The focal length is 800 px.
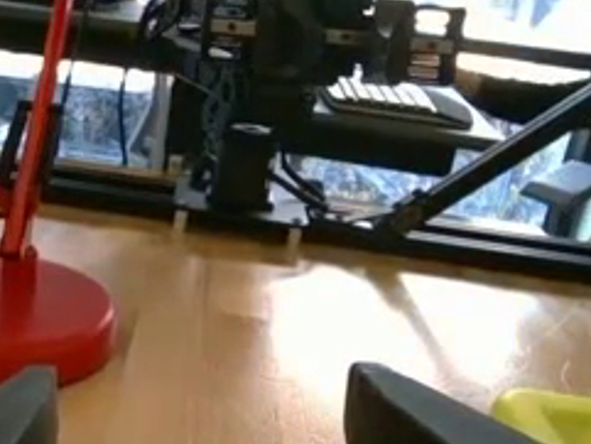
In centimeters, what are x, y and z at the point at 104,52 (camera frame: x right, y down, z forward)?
(-26.5, -23.6, 108.5)

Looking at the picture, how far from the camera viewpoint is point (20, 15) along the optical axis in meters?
1.049

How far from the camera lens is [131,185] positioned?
2.581 feet

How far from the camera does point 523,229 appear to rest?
0.869m

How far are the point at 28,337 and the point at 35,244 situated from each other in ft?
0.713

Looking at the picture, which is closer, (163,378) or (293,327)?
(163,378)

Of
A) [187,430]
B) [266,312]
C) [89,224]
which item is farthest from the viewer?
[89,224]

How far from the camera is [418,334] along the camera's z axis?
630 mm

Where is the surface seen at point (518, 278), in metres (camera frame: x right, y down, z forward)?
(0.203, 0.055, 0.815)

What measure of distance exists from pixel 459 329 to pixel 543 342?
2.51 inches

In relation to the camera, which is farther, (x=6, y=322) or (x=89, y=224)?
(x=89, y=224)

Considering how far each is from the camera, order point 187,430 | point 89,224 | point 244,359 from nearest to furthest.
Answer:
point 187,430, point 244,359, point 89,224

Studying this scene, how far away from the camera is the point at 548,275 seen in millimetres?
824

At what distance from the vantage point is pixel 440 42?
0.605 metres

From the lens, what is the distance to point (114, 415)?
42.5 cm

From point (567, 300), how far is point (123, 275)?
0.407 metres

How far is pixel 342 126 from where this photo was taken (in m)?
1.089

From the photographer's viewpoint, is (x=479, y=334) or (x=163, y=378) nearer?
(x=163, y=378)

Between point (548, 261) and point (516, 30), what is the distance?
2481 mm

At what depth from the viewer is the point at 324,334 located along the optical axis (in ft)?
1.942

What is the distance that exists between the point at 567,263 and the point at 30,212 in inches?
21.31

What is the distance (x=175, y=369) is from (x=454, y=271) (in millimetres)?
375

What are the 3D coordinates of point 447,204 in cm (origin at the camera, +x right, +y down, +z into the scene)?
(13.3, -1.5, 78.2)
